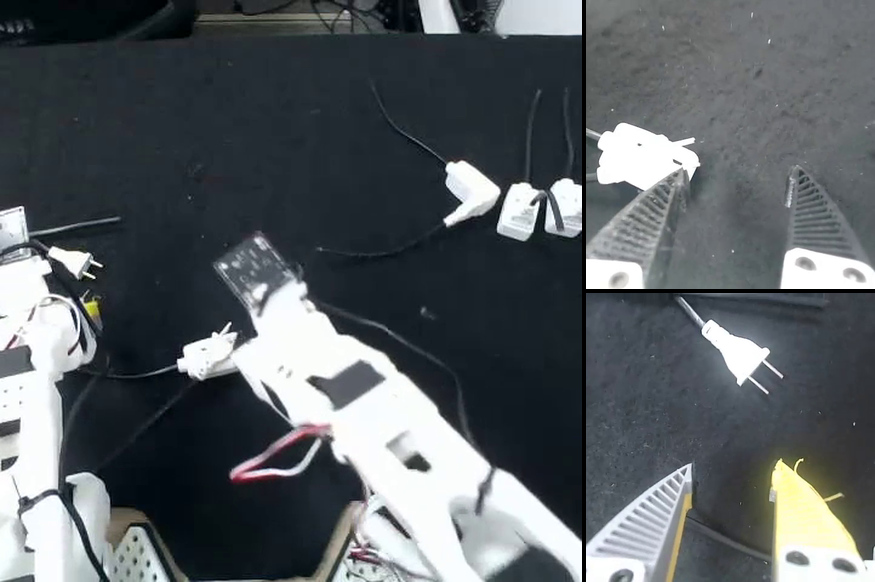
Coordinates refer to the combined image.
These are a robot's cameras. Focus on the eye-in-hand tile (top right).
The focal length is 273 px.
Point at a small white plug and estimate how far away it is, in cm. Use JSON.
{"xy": [644, 159], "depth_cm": 15.5}
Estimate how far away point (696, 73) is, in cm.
17.8
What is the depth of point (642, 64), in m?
0.178
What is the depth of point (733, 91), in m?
0.176
